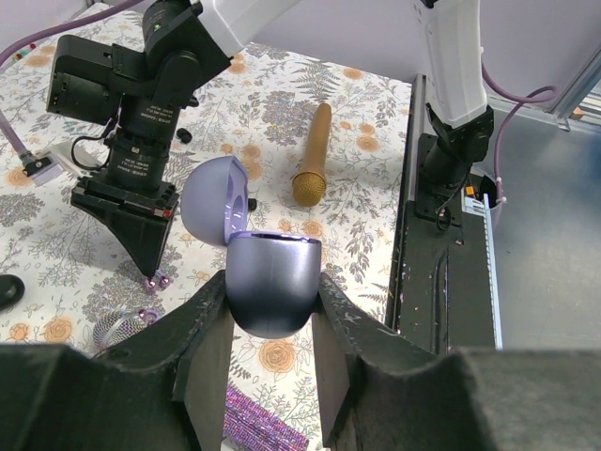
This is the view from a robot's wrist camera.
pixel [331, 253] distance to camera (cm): 54
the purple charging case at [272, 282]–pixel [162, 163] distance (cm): 35
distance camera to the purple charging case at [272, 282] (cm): 11
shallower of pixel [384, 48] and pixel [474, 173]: pixel [474, 173]
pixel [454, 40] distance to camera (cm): 43
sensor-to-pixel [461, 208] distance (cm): 63
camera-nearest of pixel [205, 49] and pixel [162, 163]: pixel [205, 49]
